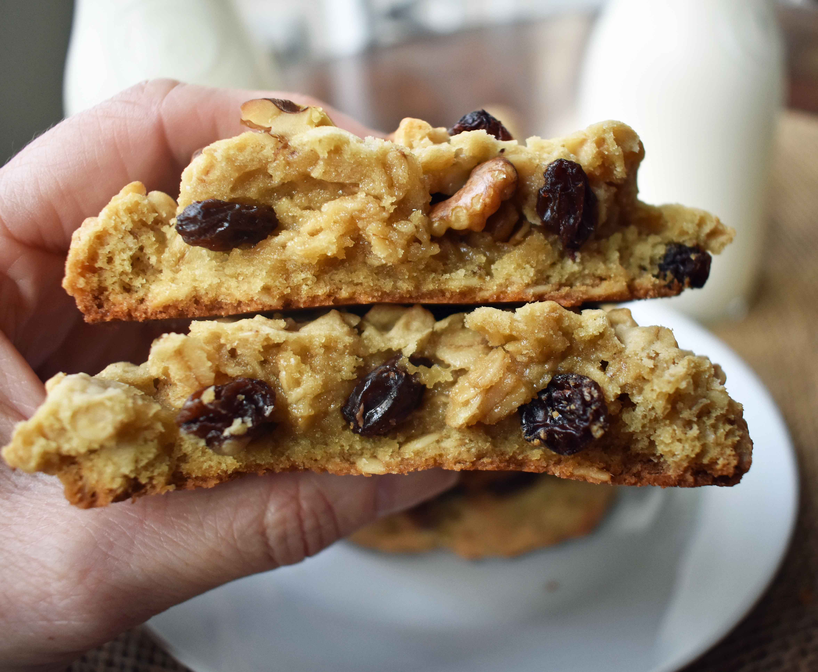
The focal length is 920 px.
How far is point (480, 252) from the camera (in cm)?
12.7
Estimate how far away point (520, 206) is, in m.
0.128
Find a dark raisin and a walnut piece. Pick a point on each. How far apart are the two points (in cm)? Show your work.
Dark raisin: at (225, 224), depth ≈ 11.9 cm
Walnut piece: at (281, 116), depth ≈ 12.3 cm
Offset across the image ≈ 1.6 cm
Depth offset = 12.3 - 11.9 = 0.4 cm
Distance = sqrt(offset across the image^2 + depth offset^2) = sqrt(1.6^2 + 0.4^2) = 1.6 cm
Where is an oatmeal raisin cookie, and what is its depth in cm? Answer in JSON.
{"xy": [387, 223], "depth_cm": 12.2}
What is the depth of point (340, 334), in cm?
12.6
